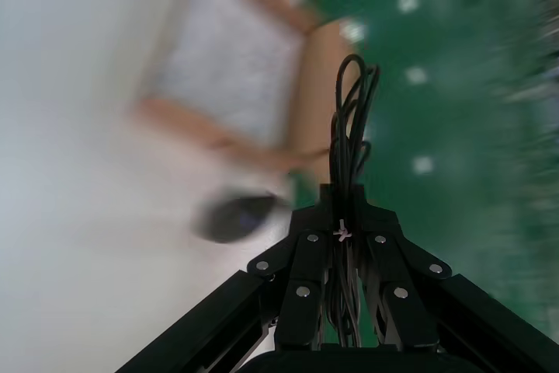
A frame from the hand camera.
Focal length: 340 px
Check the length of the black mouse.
About 3.8 inches.

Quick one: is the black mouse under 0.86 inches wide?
Nope.

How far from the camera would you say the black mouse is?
About 15.3 inches.

